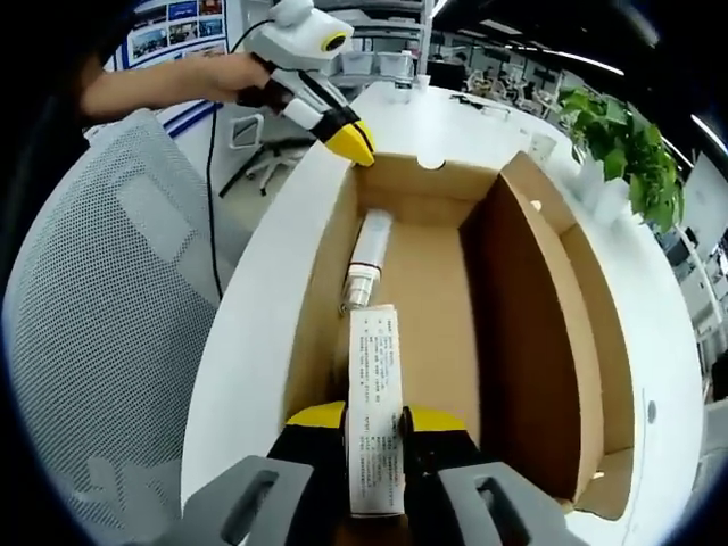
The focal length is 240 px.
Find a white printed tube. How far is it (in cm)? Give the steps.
Position in the image: (367, 258)
Opposite edges: (351, 257), (381, 265)
Apparent size = √((381 − 351)² + (265 − 257)²) = 31 px
Actual size ≈ 2.7 cm
Depth = focal length × actual size / apparent size = 240 × 2.7 / 31 = 20.9 cm
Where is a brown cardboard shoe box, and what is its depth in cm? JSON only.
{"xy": [512, 340], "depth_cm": 16.8}
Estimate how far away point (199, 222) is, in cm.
20.0
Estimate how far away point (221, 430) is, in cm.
14.9
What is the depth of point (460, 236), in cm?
26.6
